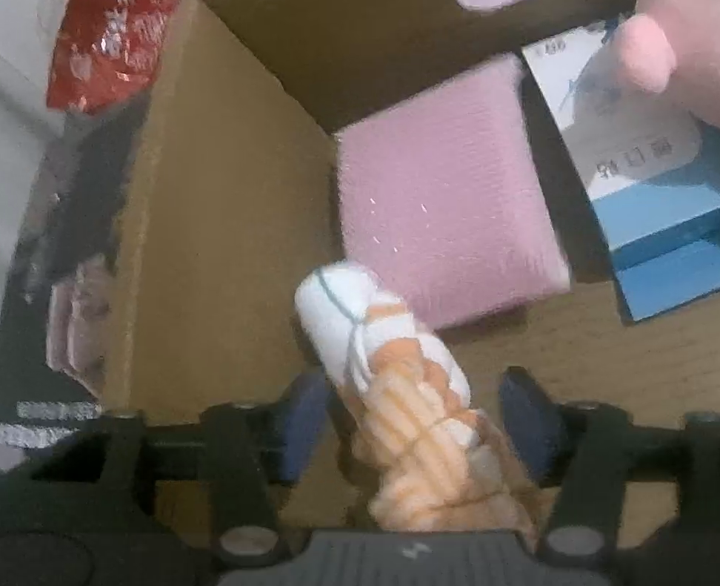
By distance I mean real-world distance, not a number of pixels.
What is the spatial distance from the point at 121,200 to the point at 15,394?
217 mm

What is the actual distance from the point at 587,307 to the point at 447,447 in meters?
0.098

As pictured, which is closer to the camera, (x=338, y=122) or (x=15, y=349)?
(x=338, y=122)

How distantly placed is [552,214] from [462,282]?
47mm

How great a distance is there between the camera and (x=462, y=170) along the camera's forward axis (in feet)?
0.701

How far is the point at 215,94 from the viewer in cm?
20.5

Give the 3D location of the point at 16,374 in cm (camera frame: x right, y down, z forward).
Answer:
(-33.9, 8.4, 46.4)

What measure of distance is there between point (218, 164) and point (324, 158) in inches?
3.30

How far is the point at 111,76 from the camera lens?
3.519ft

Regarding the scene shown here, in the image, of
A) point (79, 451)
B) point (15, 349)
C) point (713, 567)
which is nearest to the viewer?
point (713, 567)

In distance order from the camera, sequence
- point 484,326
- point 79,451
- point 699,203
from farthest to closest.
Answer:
point 484,326 → point 699,203 → point 79,451

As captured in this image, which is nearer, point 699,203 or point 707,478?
point 707,478

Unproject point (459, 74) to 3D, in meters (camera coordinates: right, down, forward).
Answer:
(0.047, -0.105, 0.250)

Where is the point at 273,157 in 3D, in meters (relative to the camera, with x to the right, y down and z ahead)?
(-0.038, -0.058, 0.232)

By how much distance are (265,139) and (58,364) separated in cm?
33.1

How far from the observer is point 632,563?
55 millimetres

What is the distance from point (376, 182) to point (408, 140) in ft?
0.075

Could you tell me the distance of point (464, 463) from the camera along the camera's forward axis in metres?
0.128

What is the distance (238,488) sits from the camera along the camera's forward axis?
7.6cm

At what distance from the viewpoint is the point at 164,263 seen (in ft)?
0.540

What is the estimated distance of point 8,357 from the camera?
0.482 m

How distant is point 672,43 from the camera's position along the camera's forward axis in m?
0.142

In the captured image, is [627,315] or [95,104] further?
[95,104]
